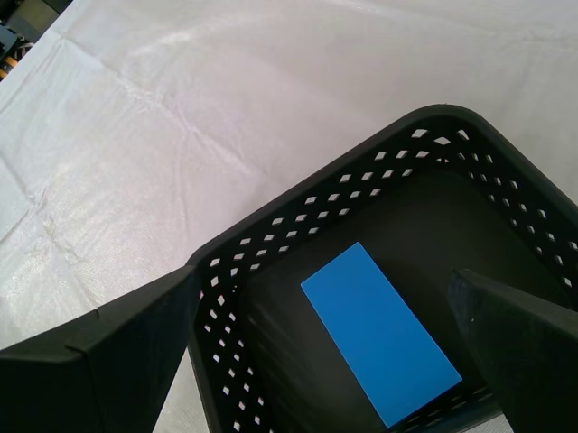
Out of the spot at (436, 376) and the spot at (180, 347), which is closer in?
the spot at (180, 347)
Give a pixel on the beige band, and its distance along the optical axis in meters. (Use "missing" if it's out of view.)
missing
